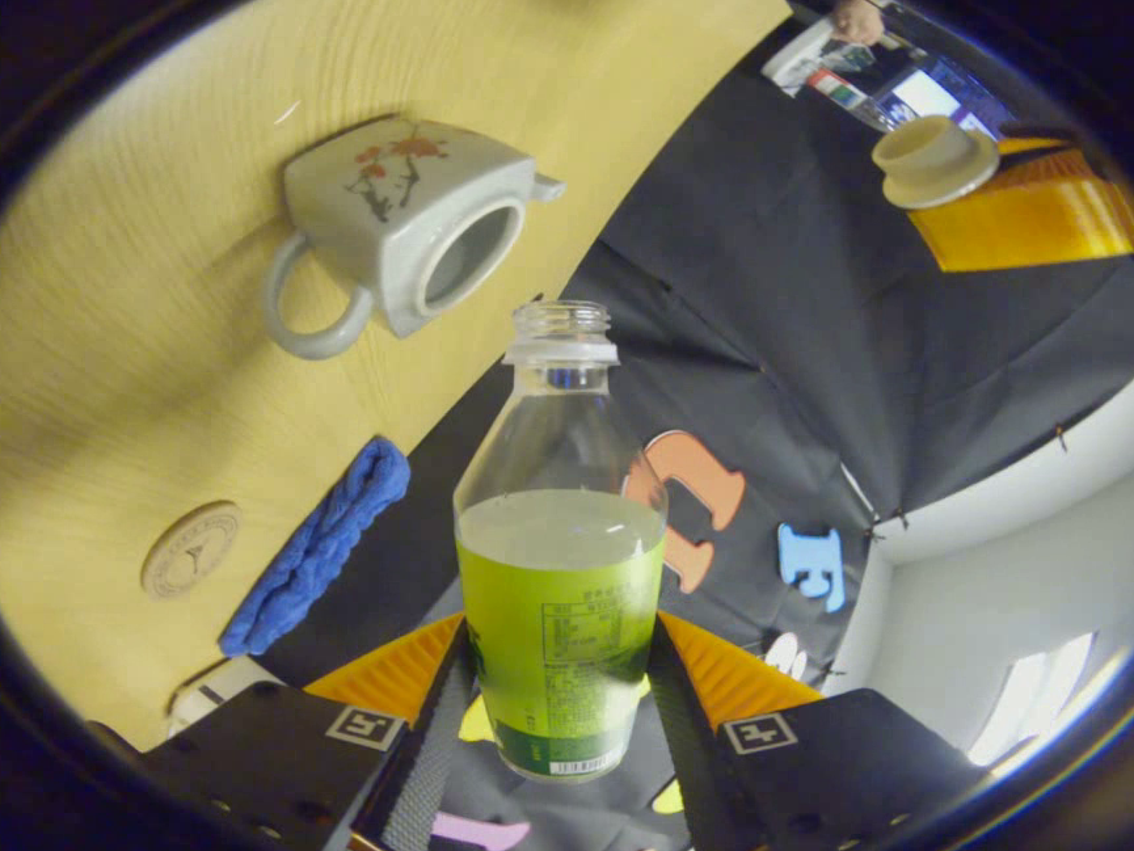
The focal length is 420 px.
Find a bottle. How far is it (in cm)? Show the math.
Position in the image: (559, 501)
Edges: (456, 541), (662, 541)
Size in the image = 662 − 456 = 206 px
Physical size ≈ 5.4 cm
Depth = focal length × physical size / size in the image = 420 × 5.4 / 206 = 11.0 cm
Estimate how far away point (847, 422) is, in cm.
105.4
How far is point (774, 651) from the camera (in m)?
0.88
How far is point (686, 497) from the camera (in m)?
0.85
